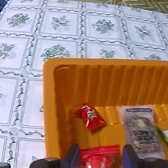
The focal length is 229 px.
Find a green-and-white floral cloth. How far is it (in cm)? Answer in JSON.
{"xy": [10, 90], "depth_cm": 30.7}
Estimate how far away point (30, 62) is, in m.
0.351
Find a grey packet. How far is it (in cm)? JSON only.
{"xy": [141, 130], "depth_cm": 27.8}
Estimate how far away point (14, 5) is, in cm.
45.7
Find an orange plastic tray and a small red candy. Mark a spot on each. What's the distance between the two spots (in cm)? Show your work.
Orange plastic tray: at (139, 71), depth: about 29.8 cm
Small red candy: at (89, 117), depth: about 28.3 cm
Difference in the image plane: about 8.7 cm
Depth difference = 29.8 - 28.3 = 1.5 cm
Distance = sqrt(difference in the image plane^2 + depth difference^2) = sqrt(8.7^2 + 1.5^2) = 8.8 cm
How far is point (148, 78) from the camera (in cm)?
30.9
